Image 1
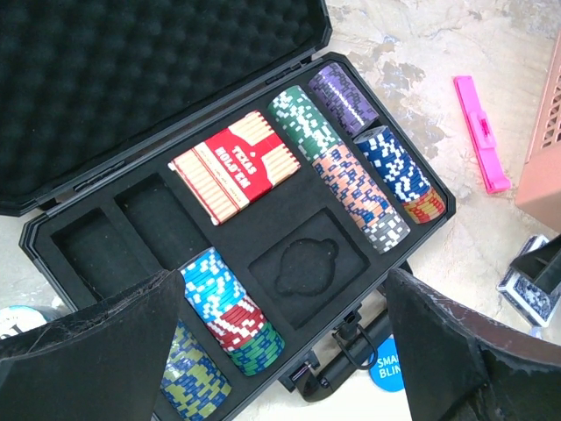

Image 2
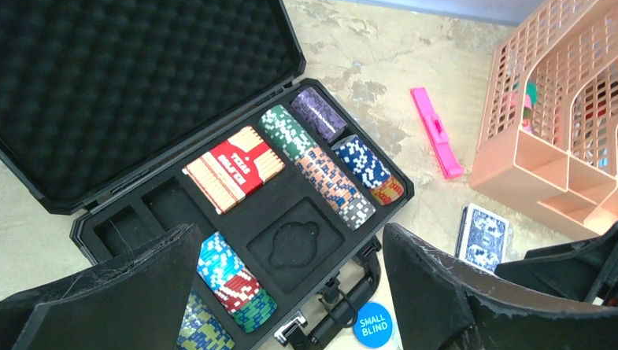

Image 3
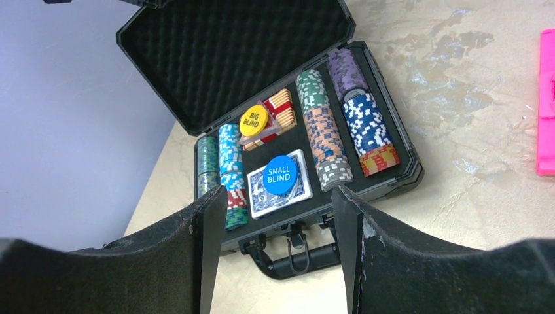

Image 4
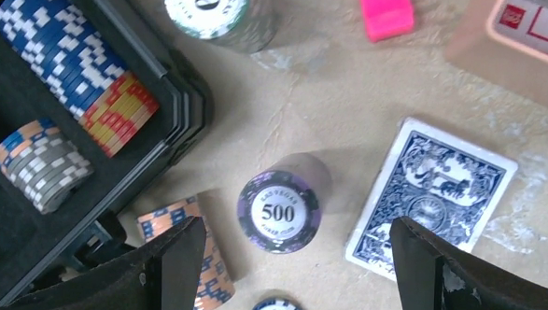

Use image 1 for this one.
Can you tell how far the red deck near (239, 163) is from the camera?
323 millimeters
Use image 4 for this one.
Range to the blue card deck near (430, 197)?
218 millimeters
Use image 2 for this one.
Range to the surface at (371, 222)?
399 millimeters
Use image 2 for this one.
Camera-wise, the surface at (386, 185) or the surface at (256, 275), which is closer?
the surface at (256, 275)
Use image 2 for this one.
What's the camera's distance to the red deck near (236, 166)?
374 millimeters
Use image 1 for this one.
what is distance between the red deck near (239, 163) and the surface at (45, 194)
147 millimeters
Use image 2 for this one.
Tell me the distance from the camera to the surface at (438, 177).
510 millimeters
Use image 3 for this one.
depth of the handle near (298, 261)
352 millimeters
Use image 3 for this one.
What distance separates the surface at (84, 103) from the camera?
599 millimeters
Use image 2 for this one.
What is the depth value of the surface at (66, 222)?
367 millimeters
